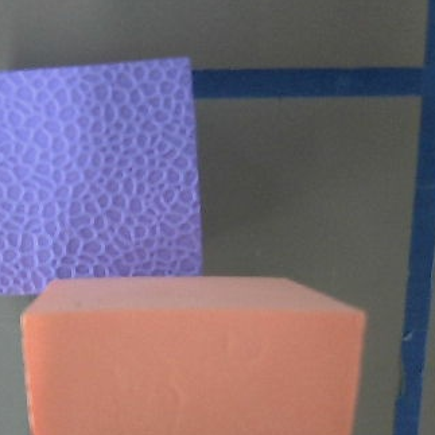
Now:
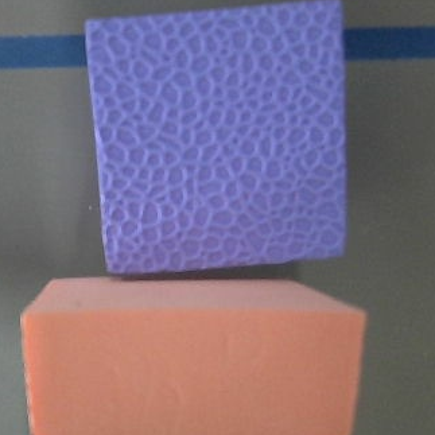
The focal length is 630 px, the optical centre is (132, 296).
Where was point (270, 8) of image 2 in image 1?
[126, 65]
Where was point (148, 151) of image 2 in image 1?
[24, 188]
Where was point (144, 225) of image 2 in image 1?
[23, 253]
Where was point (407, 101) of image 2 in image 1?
[294, 135]
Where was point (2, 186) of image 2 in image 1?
out of view
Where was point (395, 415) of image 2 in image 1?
hidden
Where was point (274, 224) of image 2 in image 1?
[137, 253]
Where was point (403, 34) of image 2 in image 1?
[288, 74]
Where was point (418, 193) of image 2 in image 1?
[306, 218]
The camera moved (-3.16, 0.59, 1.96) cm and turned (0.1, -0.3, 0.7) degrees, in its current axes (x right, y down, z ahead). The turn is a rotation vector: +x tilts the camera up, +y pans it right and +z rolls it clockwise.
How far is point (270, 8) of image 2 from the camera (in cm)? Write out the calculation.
Same point in image 1: (126, 65)
Lens distortion: small
Without the rotation = (126, 65) rotated by (-0.1, 0.3, -0.7) degrees = (126, 66)
Disparity in x = 126 − 270 = -144 px
Pixels from centre = 126 − 132 = -6 px
Depth = (focal length × move right − pixels from centre × move ahead) ÷ disparity = (630 × (-3.16) − (-6) × 1.96) ÷ (-144) = (-1990.8 − (-11.76)) ÷ (-144) = -1979.04 ÷ (-144) = 13.7 cm
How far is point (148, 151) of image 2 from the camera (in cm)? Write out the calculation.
Same point in image 1: (24, 188)
Lens distortion: small
Without the rotation = (24, 188) rotated by (-0.1, 0.3, -0.7) degrees = (26, 191)
Disparity in x = 26 − 148 = -122 px
Pixels from centre = 26 − 132 = -106 px
Depth = (focal length × move right − pixels from centre × move ahead) ÷ disparity = (630 × (-3.16) − (-106) × 1.96) ÷ (-122) = (-1990.8 − (-207.76)) ÷ (-122) = -1783.04 ÷ (-122) = 14.6 cm
